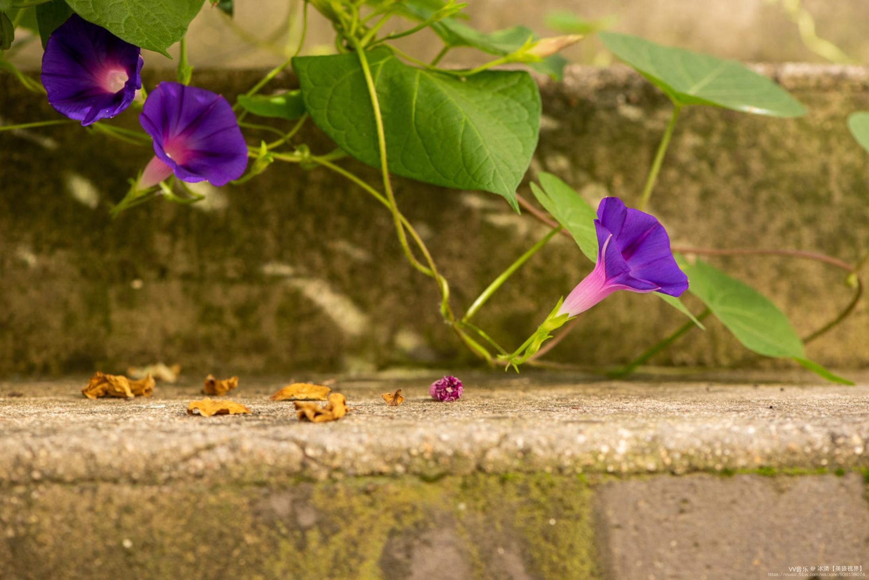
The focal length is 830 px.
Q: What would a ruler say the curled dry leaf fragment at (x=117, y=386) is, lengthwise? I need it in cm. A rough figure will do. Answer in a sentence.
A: That's around 3 centimeters.
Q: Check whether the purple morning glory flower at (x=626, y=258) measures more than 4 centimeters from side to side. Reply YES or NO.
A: YES
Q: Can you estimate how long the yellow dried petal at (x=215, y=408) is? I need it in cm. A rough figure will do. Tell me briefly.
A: About 2 centimeters, I think.
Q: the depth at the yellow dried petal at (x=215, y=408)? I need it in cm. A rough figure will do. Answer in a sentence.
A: Its depth is about 31 centimeters.
